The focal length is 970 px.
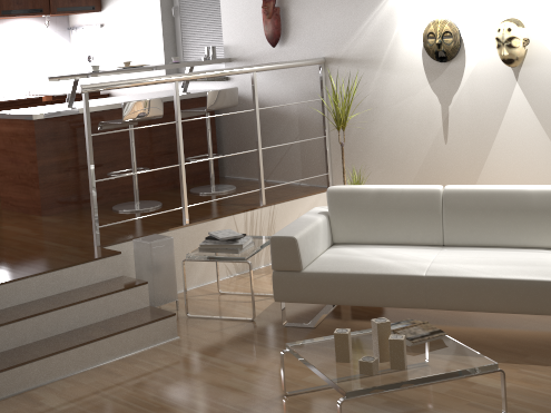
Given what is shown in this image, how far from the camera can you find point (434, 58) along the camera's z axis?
6.94 meters

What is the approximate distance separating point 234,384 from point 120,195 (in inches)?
126

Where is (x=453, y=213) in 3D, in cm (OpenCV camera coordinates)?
(106, 3, 599)

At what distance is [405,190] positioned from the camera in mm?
6111

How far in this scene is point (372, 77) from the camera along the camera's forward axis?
24.3ft

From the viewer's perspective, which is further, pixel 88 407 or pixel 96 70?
pixel 96 70

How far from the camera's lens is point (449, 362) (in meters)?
4.53

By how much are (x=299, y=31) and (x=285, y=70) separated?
0.37 meters

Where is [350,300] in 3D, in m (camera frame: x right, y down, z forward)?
(0.41, 0.51, 5.64)

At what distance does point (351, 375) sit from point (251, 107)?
4.30 meters

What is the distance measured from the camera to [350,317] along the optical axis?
6.07 metres

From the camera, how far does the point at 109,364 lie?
5.48 metres

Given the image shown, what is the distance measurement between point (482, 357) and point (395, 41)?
323 cm

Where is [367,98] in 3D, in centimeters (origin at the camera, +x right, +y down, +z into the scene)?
(71, -83, 747)

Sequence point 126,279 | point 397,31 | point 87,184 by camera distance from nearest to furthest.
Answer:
point 126,279, point 397,31, point 87,184

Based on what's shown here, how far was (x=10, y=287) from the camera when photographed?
18.3ft

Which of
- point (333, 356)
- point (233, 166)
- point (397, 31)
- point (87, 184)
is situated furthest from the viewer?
point (233, 166)

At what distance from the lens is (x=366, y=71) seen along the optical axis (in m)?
7.43

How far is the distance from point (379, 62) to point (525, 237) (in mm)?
2047

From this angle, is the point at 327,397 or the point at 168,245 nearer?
the point at 327,397

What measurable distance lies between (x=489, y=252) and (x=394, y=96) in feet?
6.13

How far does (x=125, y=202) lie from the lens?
785 cm

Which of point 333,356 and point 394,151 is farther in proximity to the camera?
point 394,151
